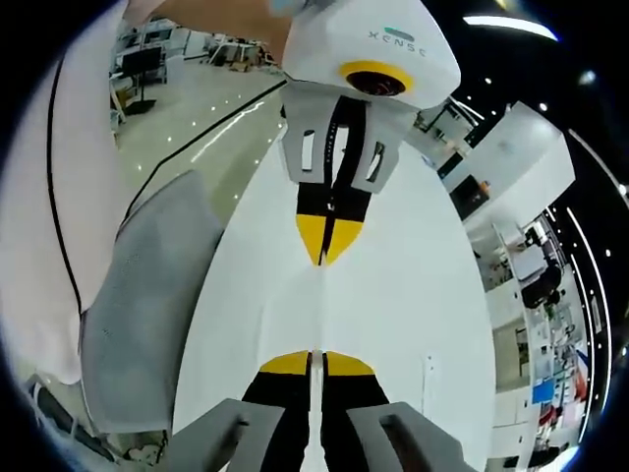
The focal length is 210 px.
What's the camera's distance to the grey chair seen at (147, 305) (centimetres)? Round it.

23

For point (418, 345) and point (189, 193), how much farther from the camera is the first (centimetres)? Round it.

16

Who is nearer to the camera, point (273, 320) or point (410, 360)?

point (273, 320)

